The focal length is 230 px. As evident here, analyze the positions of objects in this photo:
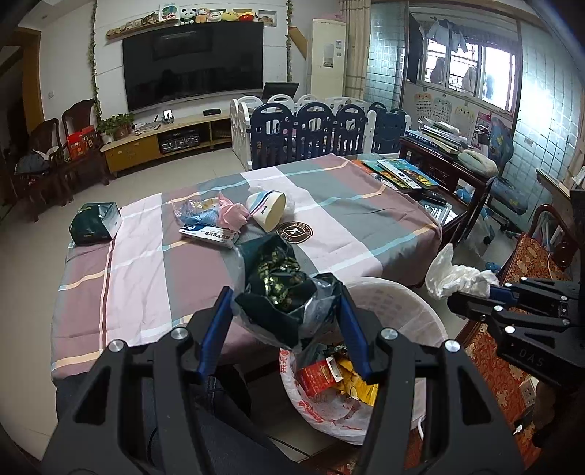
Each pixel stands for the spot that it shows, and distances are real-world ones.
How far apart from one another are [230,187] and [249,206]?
0.608 ft

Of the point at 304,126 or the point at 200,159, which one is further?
the point at 200,159

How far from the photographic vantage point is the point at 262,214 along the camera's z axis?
0.489 m

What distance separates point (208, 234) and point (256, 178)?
0.322 metres

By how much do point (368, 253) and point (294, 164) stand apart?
19.56 inches

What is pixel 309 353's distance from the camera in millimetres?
397

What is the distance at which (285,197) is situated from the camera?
49.2 centimetres

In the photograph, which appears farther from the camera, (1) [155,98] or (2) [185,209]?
(1) [155,98]

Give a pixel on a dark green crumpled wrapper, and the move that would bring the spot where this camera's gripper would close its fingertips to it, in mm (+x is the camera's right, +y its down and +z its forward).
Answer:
[278, 289], offset (-2, -9, -26)

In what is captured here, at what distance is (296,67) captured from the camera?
2460 millimetres

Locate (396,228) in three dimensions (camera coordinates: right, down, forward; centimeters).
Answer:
(28.6, -1.6, 51.9)

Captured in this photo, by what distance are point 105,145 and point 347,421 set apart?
9.095ft

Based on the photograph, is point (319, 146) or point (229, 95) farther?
point (229, 95)

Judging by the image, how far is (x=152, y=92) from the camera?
1865 mm

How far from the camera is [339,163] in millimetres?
826

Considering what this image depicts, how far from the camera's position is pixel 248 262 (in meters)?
0.115

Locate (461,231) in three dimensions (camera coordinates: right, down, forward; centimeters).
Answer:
(90.5, -1.7, 87.9)

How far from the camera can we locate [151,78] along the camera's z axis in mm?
1737
